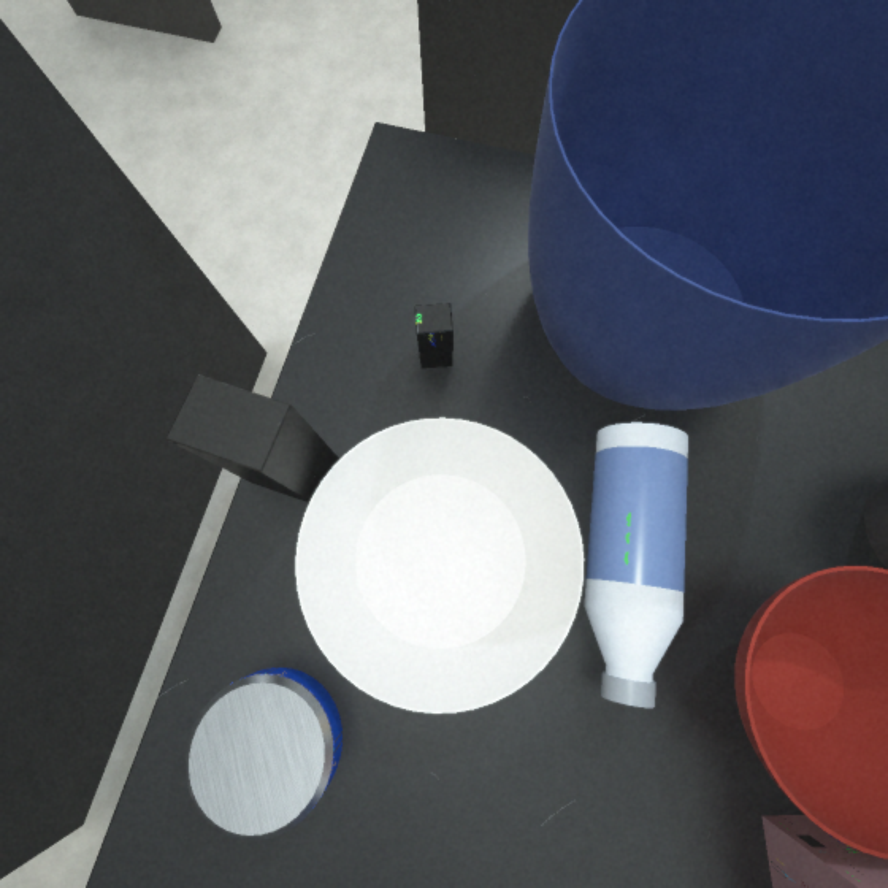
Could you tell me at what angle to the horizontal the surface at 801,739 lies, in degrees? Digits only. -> 48
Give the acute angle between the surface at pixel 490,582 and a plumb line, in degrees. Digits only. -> 90
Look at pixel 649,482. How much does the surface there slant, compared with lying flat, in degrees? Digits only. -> 6
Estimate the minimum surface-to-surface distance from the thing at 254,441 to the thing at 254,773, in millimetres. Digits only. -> 105
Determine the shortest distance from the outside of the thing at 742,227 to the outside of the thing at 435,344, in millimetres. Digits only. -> 54
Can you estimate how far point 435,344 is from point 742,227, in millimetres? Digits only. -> 248
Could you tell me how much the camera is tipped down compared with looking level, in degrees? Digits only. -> 75
